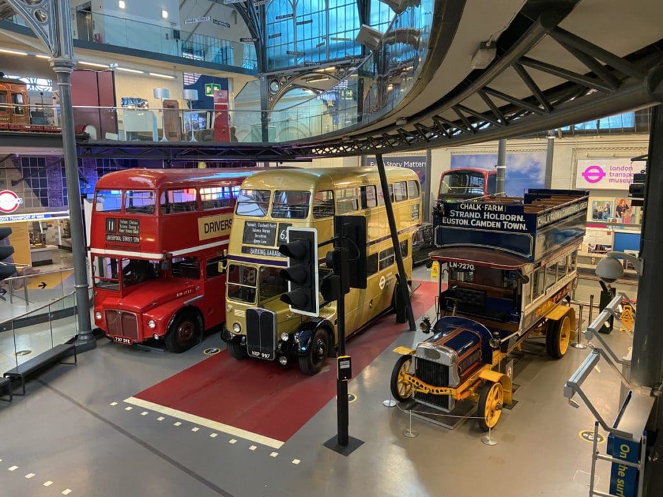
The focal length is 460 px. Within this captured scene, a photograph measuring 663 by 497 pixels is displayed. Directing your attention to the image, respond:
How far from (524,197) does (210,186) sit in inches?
301

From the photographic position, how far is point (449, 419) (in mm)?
7324

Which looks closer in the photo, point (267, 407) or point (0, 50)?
point (267, 407)

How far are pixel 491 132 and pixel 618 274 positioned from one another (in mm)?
2606

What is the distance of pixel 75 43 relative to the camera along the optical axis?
18.5 metres

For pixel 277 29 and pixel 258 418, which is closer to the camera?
pixel 258 418

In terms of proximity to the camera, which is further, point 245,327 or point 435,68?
point 245,327

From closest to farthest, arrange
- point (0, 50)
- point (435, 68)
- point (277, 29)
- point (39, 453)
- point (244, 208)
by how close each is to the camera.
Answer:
point (435, 68) < point (39, 453) < point (244, 208) < point (0, 50) < point (277, 29)

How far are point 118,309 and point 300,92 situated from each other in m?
20.9

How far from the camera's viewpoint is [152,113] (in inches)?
595

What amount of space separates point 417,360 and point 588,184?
1229cm

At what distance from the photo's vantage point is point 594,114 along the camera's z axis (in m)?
4.16

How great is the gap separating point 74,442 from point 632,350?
7495 millimetres

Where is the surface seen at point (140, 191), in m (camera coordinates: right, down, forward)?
(-4.16, -1.24, 10.14)

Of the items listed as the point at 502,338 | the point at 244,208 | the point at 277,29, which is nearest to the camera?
the point at 502,338

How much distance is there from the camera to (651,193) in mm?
4625

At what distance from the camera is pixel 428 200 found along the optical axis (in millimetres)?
22906

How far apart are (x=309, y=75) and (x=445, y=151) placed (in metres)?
8.47

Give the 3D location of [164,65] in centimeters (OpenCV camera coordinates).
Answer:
(-804, -879, 2231)

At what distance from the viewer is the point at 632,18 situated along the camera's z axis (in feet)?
10.4

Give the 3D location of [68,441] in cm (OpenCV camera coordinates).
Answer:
(-392, 288, 691)

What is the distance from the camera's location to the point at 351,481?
5.96 metres

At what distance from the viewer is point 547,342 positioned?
9.27 meters
